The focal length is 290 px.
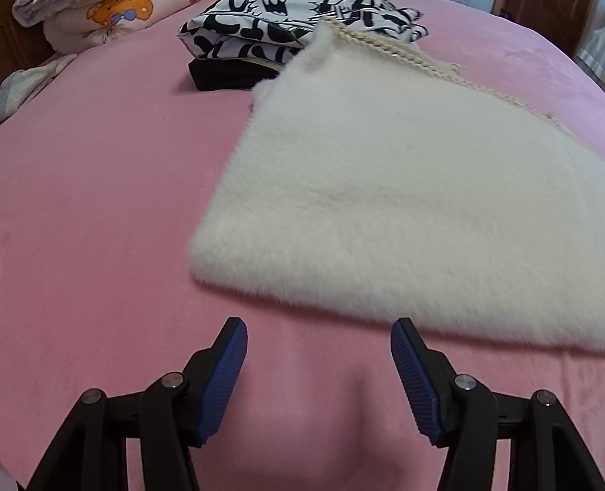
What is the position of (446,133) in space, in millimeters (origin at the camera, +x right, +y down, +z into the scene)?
(125, -99, 222)

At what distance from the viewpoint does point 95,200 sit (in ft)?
0.766

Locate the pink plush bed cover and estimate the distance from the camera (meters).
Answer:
(78, 222), 0.218 meters

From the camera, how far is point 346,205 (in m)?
0.190

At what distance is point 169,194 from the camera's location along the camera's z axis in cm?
23.3

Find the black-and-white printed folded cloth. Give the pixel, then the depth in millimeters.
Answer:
[298, 20], 288 millimeters

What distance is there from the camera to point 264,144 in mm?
211

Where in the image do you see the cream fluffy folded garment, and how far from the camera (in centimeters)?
(417, 213), 18.6 centimeters

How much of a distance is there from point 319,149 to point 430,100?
141mm

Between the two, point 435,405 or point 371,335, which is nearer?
point 435,405

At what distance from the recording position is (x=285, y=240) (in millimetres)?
175

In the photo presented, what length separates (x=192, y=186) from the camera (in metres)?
0.238

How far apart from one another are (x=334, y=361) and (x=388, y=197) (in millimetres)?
114

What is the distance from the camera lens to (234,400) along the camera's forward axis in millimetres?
142

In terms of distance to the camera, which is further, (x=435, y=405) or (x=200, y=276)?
(x=200, y=276)

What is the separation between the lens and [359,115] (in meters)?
0.236

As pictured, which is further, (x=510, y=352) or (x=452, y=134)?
(x=452, y=134)

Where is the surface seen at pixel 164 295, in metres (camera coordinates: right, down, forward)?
(-0.091, 0.033, 0.178)

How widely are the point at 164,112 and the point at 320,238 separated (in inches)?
11.21

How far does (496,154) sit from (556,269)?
11.4cm
